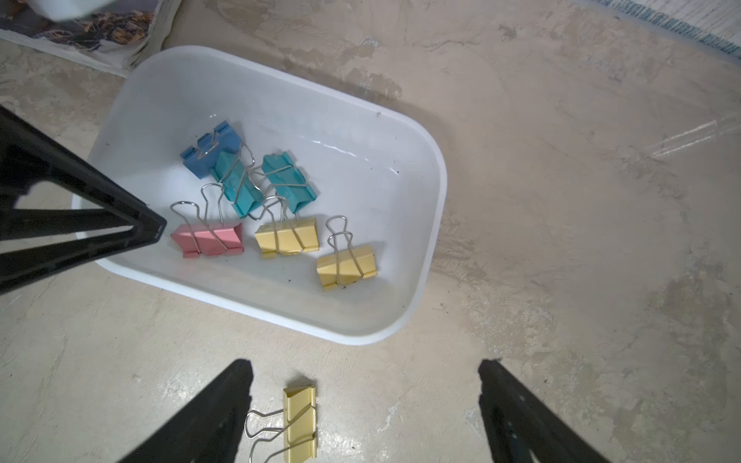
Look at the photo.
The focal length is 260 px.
The TCP must translate sideways to align with the white storage box at 360,177, by 0.3 in to the left.
Relative to the gripper, the yellow binder clip at 299,420 is on the left.
The white storage box at 360,177 lies at roughly 10.3 in from the camera.
The gripper's remaining advance to be level with the yellow binder clip at 299,420 is 2.5 in.
